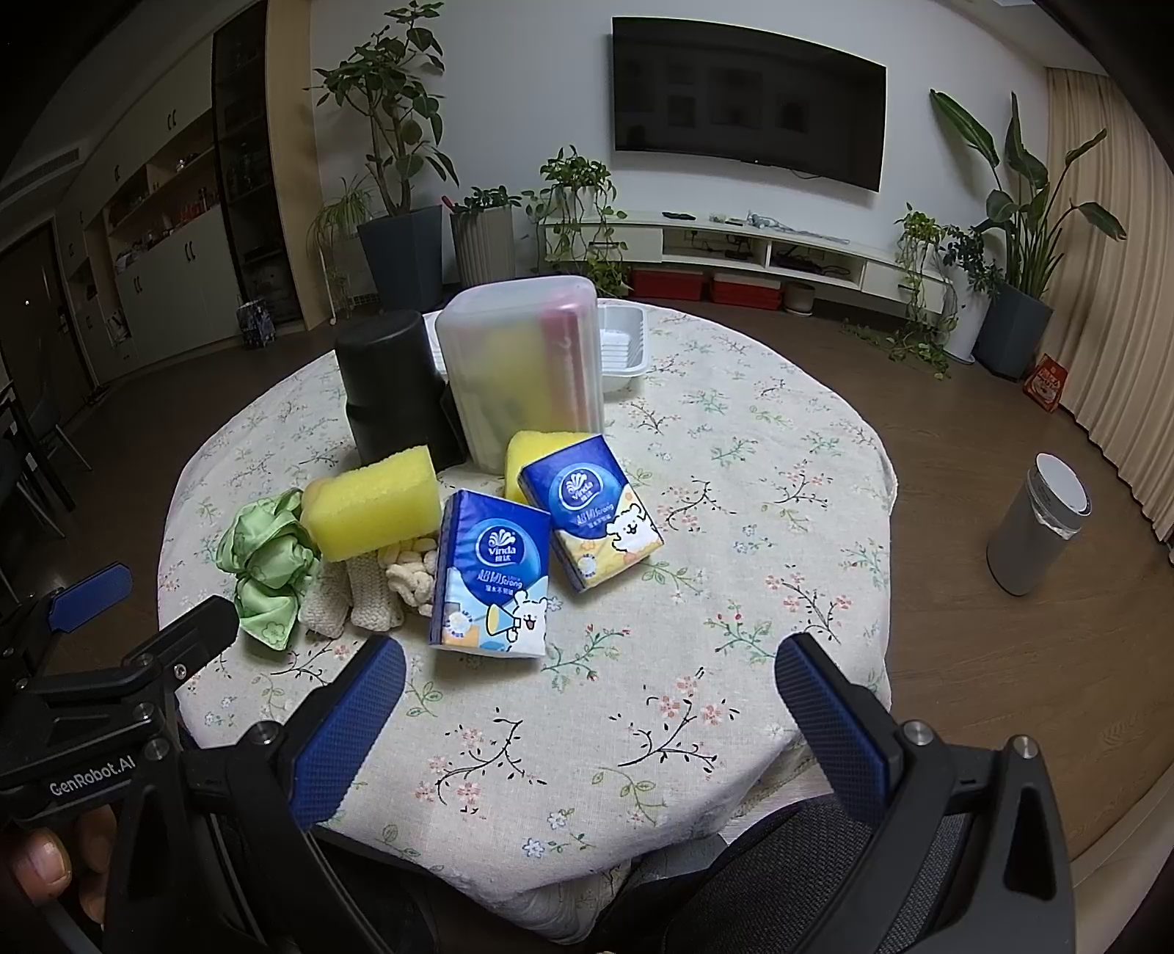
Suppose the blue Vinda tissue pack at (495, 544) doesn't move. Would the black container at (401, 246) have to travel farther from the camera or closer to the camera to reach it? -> Closer
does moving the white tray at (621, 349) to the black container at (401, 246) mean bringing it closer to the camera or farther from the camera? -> Farther
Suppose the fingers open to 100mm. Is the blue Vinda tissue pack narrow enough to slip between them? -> Yes
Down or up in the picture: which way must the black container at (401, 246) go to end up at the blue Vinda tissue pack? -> Down
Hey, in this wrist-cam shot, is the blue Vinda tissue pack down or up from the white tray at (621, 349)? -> Down
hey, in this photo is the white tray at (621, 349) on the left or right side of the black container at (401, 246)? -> Right
